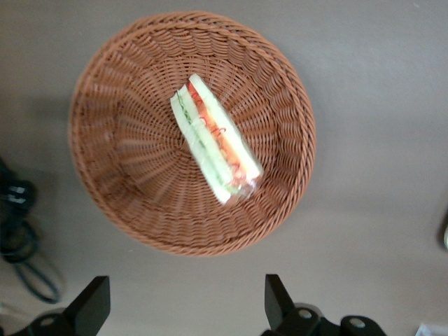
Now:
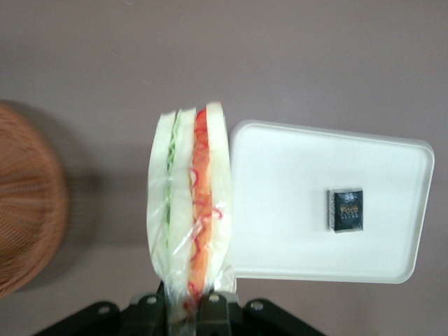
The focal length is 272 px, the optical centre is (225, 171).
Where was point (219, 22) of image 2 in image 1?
out of view
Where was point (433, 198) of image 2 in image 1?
out of view
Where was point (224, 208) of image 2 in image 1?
moved
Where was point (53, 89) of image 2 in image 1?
[291, 15]
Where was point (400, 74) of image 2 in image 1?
out of view
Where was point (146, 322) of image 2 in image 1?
on the gripper
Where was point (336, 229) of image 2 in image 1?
out of view
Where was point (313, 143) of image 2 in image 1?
out of view
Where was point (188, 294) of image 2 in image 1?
moved
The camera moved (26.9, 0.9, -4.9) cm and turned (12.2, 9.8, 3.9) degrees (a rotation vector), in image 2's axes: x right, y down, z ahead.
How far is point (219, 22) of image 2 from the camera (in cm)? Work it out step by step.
In image 1: out of view, so can't triangulate
Depth by eye ≈ 42.9 cm
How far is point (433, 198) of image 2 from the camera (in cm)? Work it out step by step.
In image 1: out of view, so can't triangulate
Depth by eye ≈ 51.2 cm
